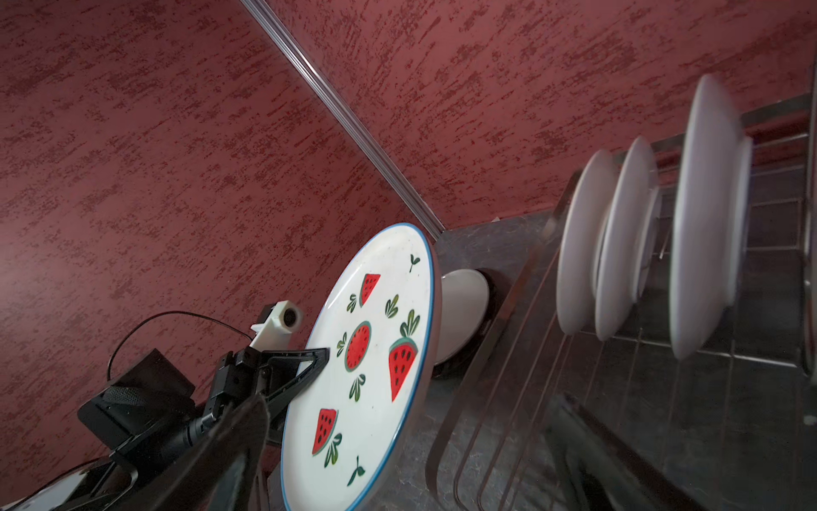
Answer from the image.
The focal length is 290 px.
The plain white plate near x=628, y=242: which way does the white watermelon-printed plate near x=350, y=416 have to move to get there, right or left?
Answer:
Right.
In the camera image, which side of the gripper is the dish rack near x=716, y=416 on: left or right?
Answer:
Right.
To drag the dish rack near x=716, y=416 across to the plain white plate near x=628, y=242, does it go up or down in the image?
Answer:
Up.
From the plain white plate near x=628, y=242, which vertical direction in the image leads to the white watermelon-printed plate near x=350, y=416? Say up or down.
Answer:
Down.
